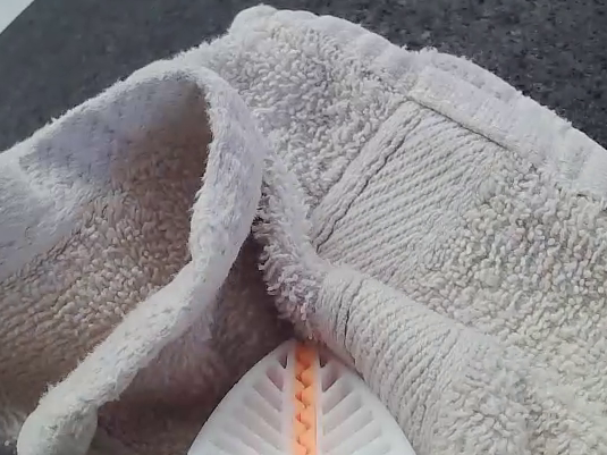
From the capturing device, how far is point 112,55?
23.1 centimetres

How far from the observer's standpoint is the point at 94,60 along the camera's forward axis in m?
0.236

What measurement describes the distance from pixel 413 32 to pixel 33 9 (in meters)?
0.242

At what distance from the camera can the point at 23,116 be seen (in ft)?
0.788

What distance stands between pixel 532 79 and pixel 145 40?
0.488ft

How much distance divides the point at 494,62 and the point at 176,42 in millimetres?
118

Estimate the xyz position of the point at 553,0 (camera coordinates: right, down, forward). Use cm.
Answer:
(7.1, -6.6, 15.4)

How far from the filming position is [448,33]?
0.533ft

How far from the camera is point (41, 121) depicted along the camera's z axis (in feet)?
0.755

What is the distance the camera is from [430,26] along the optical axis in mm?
167

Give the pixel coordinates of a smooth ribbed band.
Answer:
(407, 177)

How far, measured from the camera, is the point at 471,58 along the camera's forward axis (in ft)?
0.505

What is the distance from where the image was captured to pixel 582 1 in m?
0.150

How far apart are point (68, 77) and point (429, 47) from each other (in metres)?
0.154

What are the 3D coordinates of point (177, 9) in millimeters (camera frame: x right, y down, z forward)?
(-49, -87, 228)

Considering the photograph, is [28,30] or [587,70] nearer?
[587,70]
